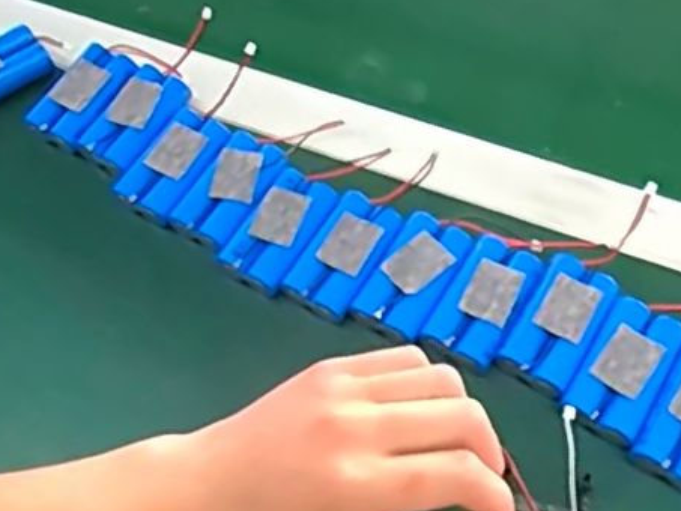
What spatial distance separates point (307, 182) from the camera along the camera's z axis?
1.558ft

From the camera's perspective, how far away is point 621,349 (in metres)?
0.419

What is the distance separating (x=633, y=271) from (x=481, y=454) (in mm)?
171

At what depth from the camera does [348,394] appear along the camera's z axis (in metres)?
0.336

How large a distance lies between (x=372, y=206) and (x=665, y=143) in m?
1.094

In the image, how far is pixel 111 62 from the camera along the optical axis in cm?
51.5

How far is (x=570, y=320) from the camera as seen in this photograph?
0.427 metres

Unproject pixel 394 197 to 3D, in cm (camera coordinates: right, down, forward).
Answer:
(2.8, -3.0, 46.3)

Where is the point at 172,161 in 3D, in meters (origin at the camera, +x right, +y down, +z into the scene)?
(-0.092, -0.051, 0.479)

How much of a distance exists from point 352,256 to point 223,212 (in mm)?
75

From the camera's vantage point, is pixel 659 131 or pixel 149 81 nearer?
pixel 149 81

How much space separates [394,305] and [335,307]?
0.029 metres

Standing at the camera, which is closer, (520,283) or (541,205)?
(520,283)

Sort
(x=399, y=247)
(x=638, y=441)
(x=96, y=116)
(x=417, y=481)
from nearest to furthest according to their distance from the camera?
(x=417, y=481) < (x=638, y=441) < (x=399, y=247) < (x=96, y=116)

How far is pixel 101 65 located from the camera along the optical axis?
0.517m

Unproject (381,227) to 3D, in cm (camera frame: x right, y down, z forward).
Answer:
(2.1, -1.4, 45.8)

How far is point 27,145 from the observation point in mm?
512

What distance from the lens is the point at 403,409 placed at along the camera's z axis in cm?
32.3

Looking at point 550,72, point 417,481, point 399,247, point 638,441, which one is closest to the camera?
point 417,481

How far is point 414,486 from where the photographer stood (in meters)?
0.312

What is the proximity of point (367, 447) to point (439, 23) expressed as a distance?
1.229m

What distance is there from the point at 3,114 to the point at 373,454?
1.105 feet

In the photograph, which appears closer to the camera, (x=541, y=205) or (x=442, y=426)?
(x=442, y=426)
